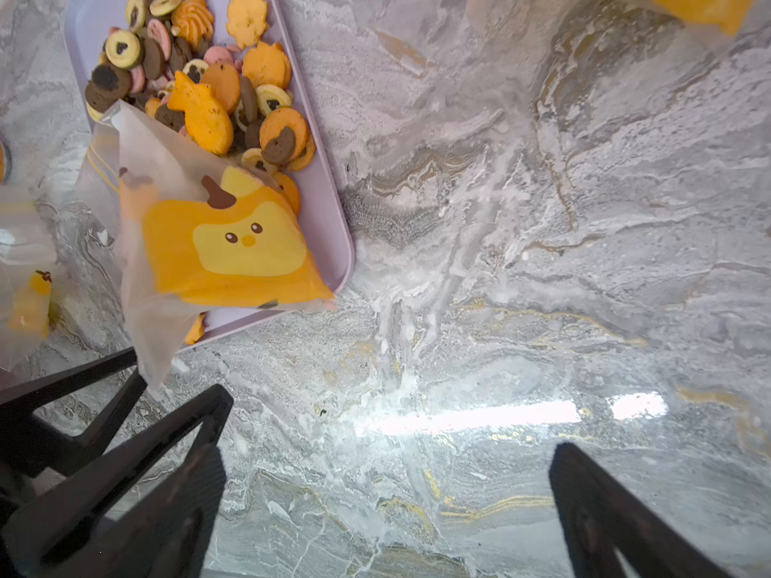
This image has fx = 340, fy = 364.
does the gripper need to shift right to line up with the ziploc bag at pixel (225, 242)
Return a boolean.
false
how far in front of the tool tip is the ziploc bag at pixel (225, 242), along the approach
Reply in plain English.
The forward distance from the fingertips along the gripper's axis to the ziploc bag at pixel (225, 242) is 4.9 inches.
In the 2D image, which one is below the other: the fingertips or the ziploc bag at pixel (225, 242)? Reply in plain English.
In the 2D image, the fingertips are below the ziploc bag at pixel (225, 242).
